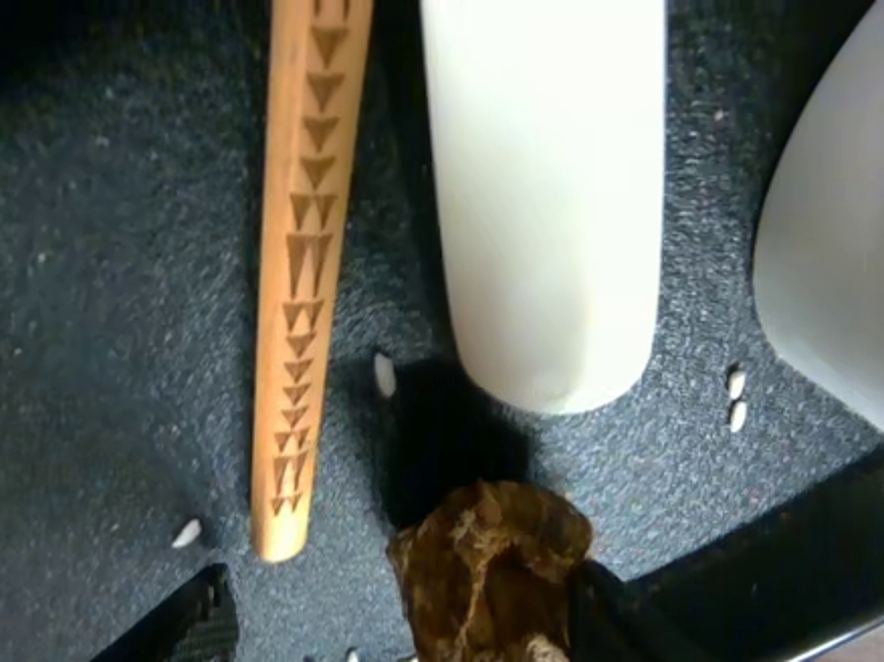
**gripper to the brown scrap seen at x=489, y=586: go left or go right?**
right

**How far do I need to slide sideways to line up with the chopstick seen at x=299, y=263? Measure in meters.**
0.010 to the left

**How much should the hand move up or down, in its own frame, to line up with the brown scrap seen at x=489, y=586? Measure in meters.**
0.005 up

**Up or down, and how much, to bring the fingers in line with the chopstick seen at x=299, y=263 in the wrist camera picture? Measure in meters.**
0.052 up

